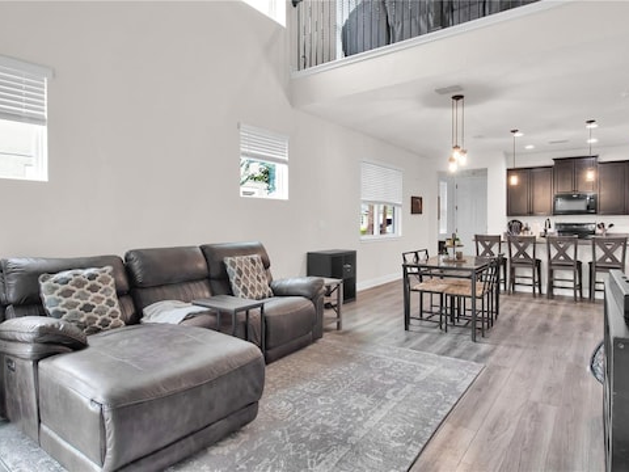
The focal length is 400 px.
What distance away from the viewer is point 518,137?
23.2ft

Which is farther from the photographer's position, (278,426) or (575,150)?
(575,150)

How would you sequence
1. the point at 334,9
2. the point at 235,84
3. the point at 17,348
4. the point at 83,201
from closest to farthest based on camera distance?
the point at 17,348
the point at 83,201
the point at 235,84
the point at 334,9

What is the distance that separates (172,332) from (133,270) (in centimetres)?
99

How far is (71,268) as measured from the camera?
2.77 meters

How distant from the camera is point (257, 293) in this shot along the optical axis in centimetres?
378

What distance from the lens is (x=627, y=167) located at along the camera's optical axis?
7.63m

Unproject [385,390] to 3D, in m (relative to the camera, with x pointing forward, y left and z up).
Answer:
(2.73, -0.48, -1.04)

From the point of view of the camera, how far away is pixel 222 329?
298 centimetres

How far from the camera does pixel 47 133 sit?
3.03 meters

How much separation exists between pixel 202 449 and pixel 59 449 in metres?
0.65

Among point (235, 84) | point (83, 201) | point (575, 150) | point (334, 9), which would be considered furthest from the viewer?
point (575, 150)

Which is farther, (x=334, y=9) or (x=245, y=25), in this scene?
(x=334, y=9)

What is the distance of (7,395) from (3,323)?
401 millimetres

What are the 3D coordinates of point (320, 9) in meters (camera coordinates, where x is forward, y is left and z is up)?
(5.67, -0.08, 3.19)

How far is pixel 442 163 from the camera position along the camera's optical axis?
30.4ft

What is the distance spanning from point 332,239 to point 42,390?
4507 millimetres

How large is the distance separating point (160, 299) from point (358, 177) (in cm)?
425

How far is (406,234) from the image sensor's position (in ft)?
27.1

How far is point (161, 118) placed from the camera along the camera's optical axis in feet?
12.5

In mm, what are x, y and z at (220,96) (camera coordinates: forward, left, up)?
(4365, 1020, 1517)

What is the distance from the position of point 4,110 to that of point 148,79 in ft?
3.97

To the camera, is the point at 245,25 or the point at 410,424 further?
the point at 245,25
